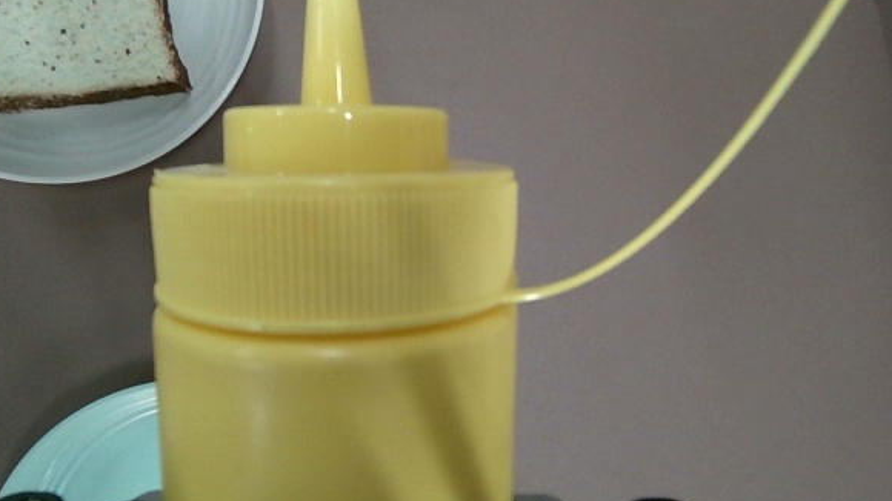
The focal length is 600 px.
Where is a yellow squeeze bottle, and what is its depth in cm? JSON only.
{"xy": [336, 326], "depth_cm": 7.5}
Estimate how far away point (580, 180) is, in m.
0.34
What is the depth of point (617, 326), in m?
0.35
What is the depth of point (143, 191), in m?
0.31
